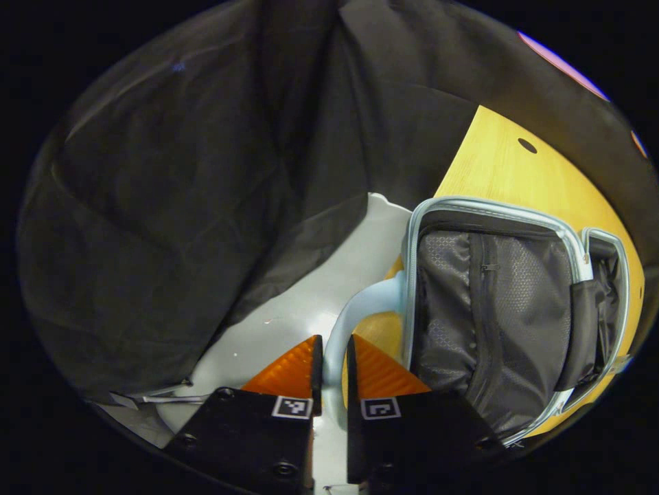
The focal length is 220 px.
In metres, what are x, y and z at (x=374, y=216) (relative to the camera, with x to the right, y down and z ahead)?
(0.233, -0.185, 1.115)

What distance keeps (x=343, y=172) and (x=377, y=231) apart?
1.537ft

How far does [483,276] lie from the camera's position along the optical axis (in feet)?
0.481

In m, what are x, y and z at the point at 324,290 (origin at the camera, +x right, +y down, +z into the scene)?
(-0.026, 0.235, 1.040)

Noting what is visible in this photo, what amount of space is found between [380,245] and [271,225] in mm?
605

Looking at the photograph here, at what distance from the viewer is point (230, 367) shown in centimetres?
92.7

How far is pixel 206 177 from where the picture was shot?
36.1cm

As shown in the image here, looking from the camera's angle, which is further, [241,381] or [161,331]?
[241,381]

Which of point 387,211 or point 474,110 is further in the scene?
point 387,211

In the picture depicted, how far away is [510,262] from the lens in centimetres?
14.1

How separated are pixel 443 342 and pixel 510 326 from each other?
0.211ft

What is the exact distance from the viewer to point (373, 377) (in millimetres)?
82

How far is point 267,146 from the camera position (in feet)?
1.412

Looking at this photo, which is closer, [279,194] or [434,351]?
[434,351]

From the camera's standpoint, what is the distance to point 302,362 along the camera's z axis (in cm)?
9.6

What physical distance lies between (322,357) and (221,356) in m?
1.184

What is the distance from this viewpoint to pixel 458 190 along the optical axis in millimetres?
222
